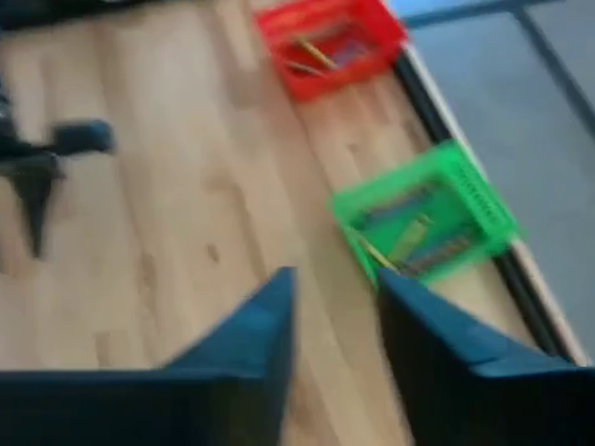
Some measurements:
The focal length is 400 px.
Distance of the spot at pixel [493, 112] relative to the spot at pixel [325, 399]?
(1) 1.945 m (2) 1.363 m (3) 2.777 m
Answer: 2
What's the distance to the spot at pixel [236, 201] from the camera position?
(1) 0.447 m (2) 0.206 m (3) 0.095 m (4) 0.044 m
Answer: 1
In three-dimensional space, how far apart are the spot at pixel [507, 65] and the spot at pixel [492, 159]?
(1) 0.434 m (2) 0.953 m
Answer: 1
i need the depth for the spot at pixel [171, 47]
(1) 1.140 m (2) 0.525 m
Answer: 2
